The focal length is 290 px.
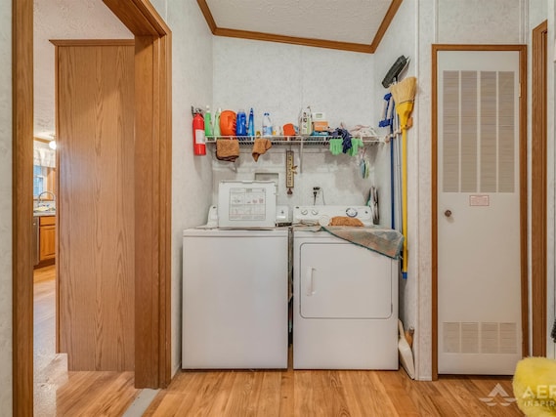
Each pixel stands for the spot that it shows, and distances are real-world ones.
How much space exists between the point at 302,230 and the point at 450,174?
3.31ft

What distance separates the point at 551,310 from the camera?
1140 mm

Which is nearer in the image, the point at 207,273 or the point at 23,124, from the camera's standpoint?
the point at 23,124

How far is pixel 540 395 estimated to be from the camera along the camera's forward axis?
937 mm

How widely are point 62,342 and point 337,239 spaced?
77.3 inches

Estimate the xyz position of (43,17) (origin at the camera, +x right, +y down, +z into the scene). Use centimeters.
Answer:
(-156, -128, 200)

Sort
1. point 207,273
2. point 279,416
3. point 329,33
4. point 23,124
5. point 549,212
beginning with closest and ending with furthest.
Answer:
1. point 23,124
2. point 549,212
3. point 279,416
4. point 207,273
5. point 329,33

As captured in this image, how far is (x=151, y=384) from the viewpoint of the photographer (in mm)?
1747

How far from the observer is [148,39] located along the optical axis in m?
1.72

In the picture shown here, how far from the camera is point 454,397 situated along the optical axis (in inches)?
62.9

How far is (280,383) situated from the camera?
1785 millimetres

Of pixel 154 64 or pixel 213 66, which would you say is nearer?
pixel 154 64

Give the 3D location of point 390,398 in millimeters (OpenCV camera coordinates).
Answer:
(640, 1081, 1605)

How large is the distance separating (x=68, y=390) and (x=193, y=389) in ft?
2.41

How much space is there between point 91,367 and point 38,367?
35 centimetres

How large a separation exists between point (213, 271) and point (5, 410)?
3.75ft

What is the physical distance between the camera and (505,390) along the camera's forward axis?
65.7 inches

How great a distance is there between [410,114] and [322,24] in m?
1.27

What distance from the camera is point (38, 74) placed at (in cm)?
323

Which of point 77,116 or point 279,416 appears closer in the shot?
point 279,416

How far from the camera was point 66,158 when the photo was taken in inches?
78.7

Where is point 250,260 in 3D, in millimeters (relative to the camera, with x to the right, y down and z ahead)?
(-177, 341, 1907)

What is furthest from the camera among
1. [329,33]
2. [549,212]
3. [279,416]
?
[329,33]
